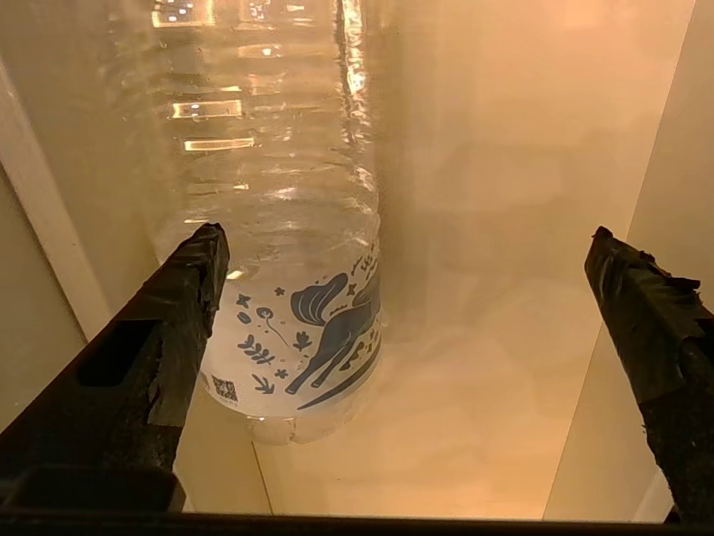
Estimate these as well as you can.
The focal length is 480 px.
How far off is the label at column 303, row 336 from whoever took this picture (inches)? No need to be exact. 6
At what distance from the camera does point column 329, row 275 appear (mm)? 140
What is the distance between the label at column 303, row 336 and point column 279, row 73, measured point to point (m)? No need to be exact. 0.08
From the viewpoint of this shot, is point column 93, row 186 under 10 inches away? Yes.
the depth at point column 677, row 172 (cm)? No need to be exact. 15
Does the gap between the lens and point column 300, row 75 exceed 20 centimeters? No.
